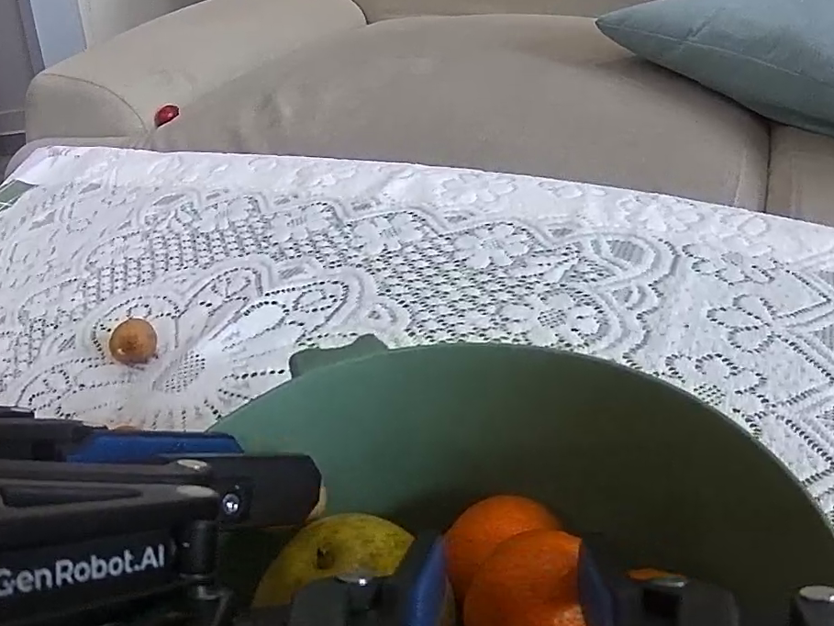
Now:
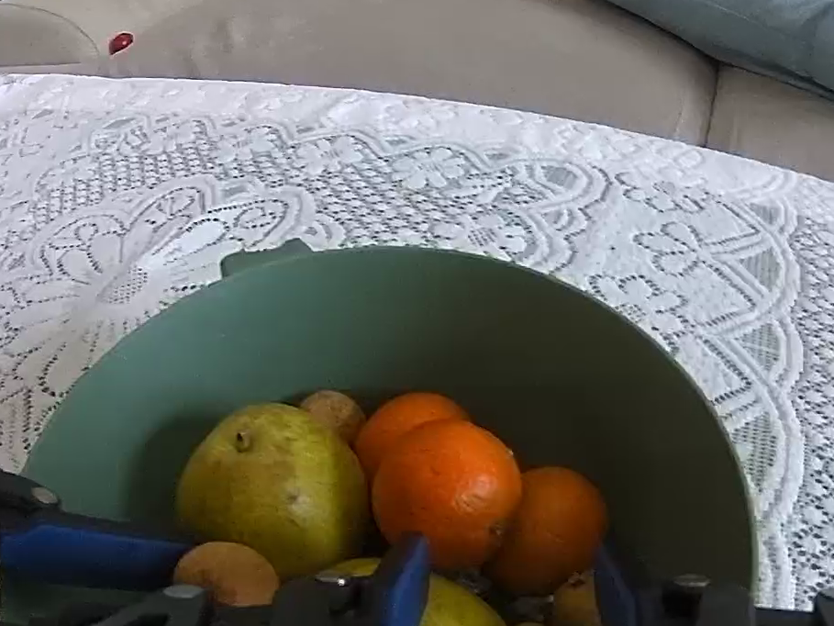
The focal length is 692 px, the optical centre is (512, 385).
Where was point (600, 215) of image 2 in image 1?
[670, 290]
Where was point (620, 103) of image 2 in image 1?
[678, 170]
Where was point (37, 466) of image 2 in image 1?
hidden
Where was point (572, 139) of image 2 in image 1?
[636, 211]
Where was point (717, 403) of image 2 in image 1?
[804, 487]
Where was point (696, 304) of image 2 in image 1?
[775, 382]
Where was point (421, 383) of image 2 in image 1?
[504, 485]
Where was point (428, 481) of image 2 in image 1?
[527, 600]
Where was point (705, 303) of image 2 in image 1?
[783, 380]
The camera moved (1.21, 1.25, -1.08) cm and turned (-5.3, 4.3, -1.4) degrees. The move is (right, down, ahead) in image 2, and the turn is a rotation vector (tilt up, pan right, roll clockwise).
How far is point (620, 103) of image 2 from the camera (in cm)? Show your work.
Same point in image 1: (678, 170)
Lens distortion: too large to triangulate
Depth by eye ≈ 55.6 cm
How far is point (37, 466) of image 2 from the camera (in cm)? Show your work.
Same point in image 1: hidden, so can't triangulate
Depth by eye ≈ 16.0 cm
